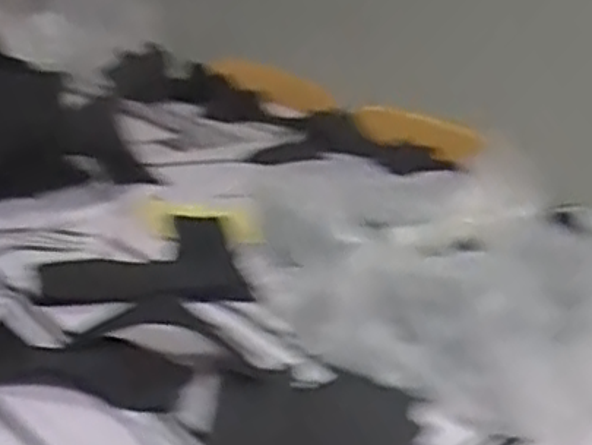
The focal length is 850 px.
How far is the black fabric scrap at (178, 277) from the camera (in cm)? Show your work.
Edge pixels: (35, 300), (252, 295)
Actual size ≈ 23.0 cm
Size in the image = √((252 - 35)² + (300 - 295)²) = 217 px
Depth = focal length × actual size / size in the image = 850 × 23.0 / 217 = 90.1 cm
